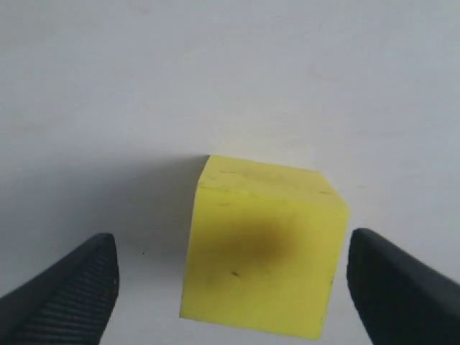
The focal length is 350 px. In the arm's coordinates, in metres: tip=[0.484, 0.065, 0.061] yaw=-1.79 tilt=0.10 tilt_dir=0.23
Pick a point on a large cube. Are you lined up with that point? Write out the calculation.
Large cube: at (269, 223)
Spot straight below the gripper: (234, 228)
Error right in the image ≈ 0.014 m
Error up in the image ≈ 0.003 m
Image right, in the arm's axes = (cos(yaw), sin(yaw)) = (cos(-1.79), sin(-1.79)) = (-0.217, -0.976)
Image up, in the arm's axes = (-sin(yaw), cos(yaw)) = (0.976, -0.217)
Move = error right * image right + error up * image up = 0.014 * (-0.217, -0.976) + 0.003 * (0.976, -0.217) = (0.000, -0.014) m
Target = tip + move = (0.484, 0.065) + (0.000, -0.014) = (0.484, 0.051) m
Length of the move = sqrt(0.000^2 + (-0.014)^2) = 0.014 m
Lined up (within 0.02 m)? 0.014 < 0.02, so yes
